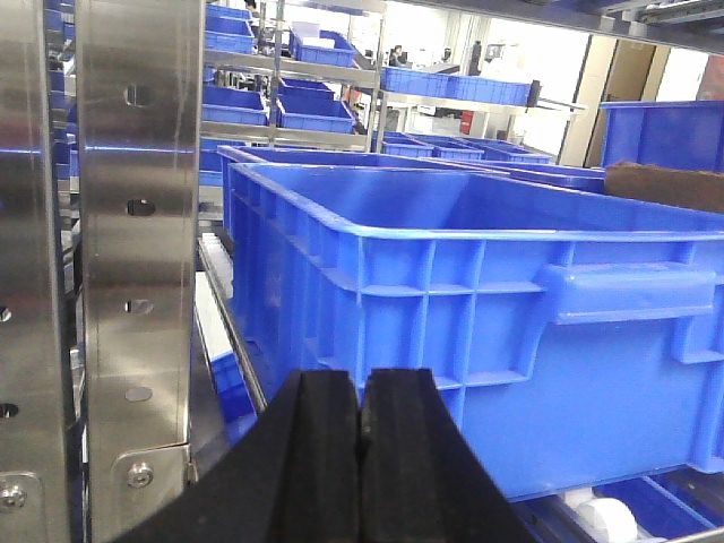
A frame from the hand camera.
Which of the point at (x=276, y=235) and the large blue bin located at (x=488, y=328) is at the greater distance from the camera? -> point at (x=276, y=235)
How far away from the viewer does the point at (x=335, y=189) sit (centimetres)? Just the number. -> 67.8
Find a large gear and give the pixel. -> not in this picture
